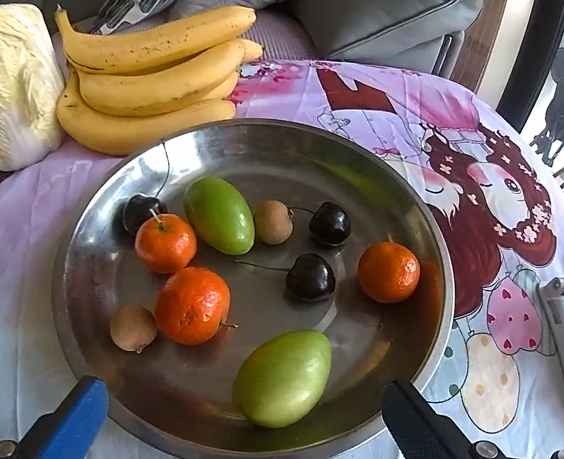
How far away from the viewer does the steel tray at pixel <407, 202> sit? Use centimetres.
Estimated at 21.7 cm.
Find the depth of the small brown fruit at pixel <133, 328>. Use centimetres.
Looks like 15.4 cm.
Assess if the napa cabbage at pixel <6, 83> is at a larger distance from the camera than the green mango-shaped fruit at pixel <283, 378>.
Yep
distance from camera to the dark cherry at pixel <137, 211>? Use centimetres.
Depth: 20.3 cm.
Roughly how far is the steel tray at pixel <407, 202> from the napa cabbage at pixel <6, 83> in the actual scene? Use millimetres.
Straight line: 320 mm.
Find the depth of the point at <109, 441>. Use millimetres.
124 mm or so.
